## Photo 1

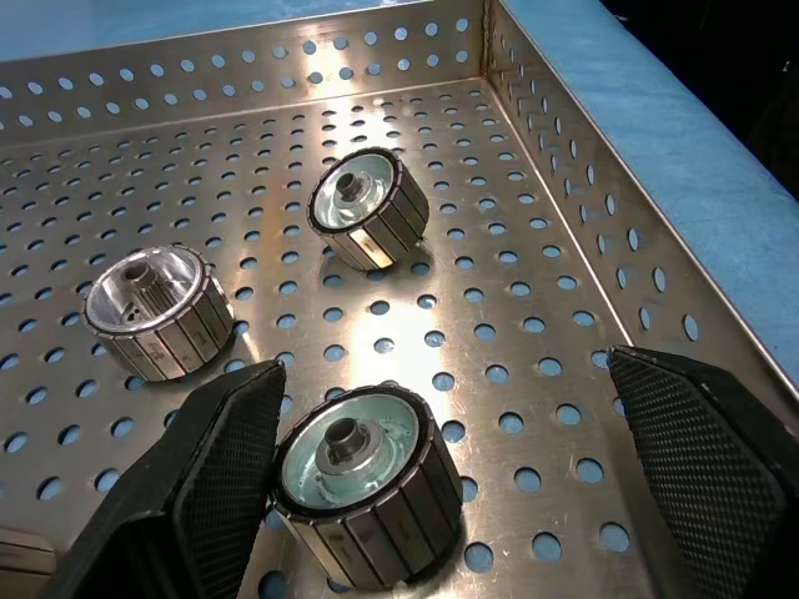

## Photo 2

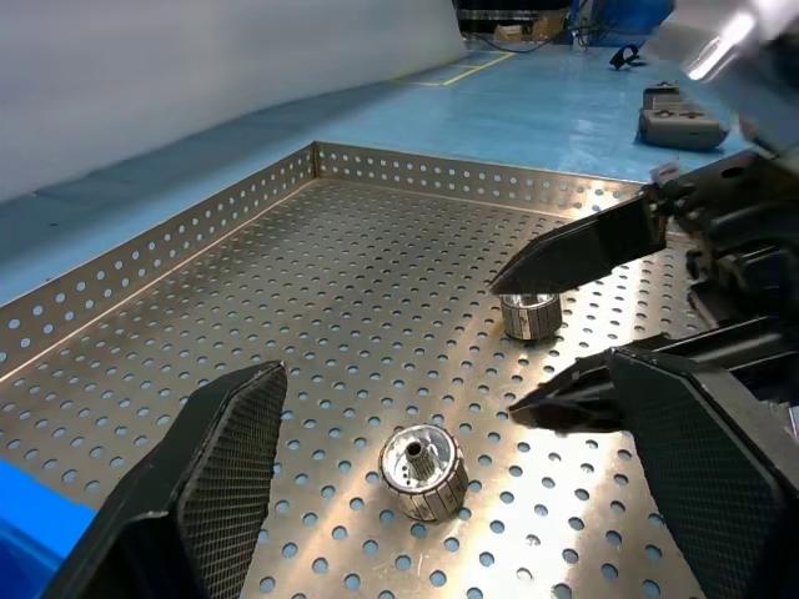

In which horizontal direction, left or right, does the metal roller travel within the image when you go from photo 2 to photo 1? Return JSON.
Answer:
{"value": "left"}
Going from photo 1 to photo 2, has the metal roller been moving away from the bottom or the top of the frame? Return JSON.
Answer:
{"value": "the top"}
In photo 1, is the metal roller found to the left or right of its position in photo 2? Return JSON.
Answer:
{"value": "left"}
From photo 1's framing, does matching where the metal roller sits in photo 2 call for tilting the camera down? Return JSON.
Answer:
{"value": "no"}
